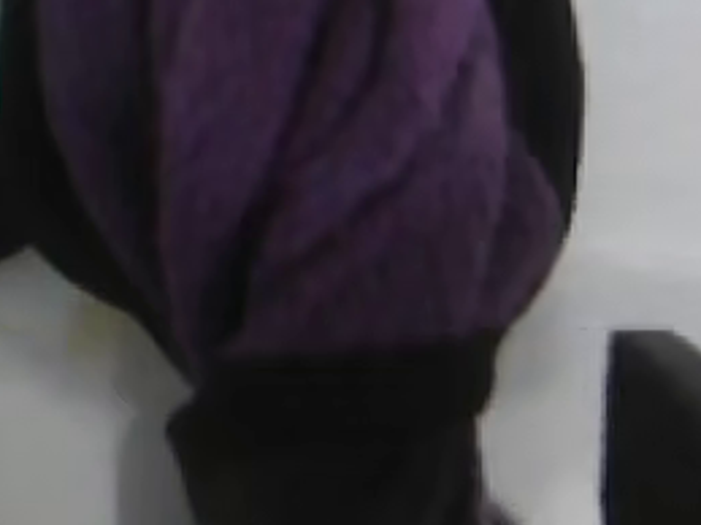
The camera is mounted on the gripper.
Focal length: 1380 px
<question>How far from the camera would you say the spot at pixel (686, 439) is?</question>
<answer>I'd estimate 4.2 inches.</answer>
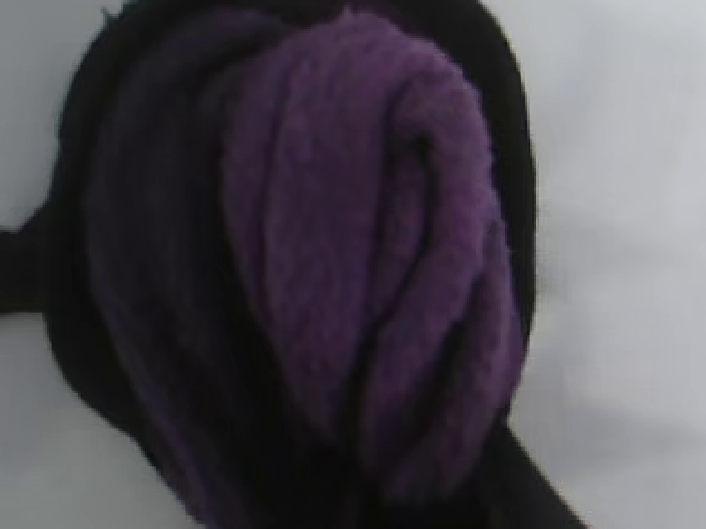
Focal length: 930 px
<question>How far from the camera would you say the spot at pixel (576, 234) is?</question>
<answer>I'd estimate 5.7 inches.</answer>
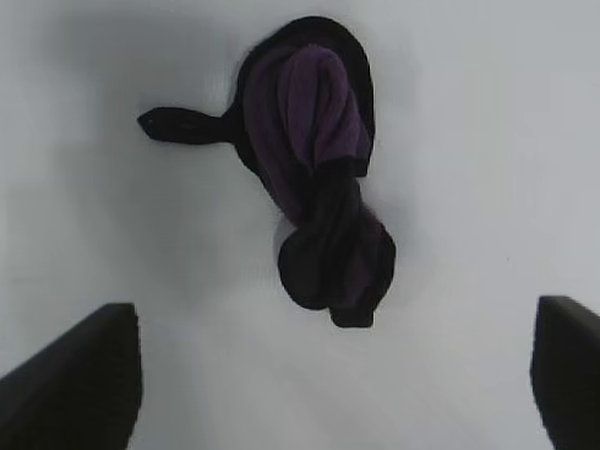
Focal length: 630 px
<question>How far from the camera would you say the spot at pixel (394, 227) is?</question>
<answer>I'd estimate 11.5 inches.</answer>
